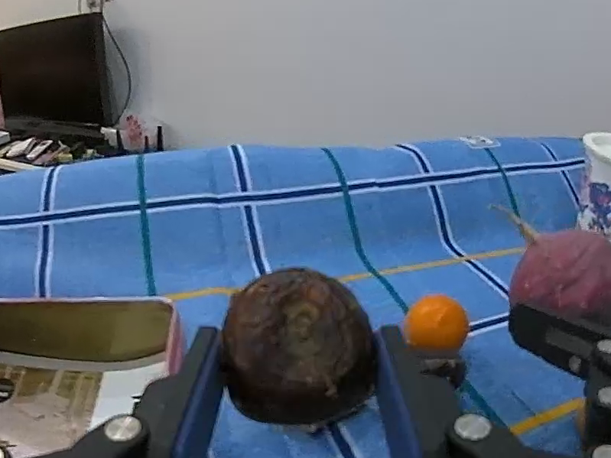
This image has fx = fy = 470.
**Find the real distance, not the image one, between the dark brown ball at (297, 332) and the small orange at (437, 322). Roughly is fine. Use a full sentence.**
The dark brown ball at (297, 332) and the small orange at (437, 322) sit about 15 centimetres from each other.

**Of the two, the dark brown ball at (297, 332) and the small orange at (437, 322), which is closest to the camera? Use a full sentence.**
Weighing the dark brown ball at (297, 332) against the small orange at (437, 322) for camera distance, the nearer is the dark brown ball.

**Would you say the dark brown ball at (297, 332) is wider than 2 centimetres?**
yes

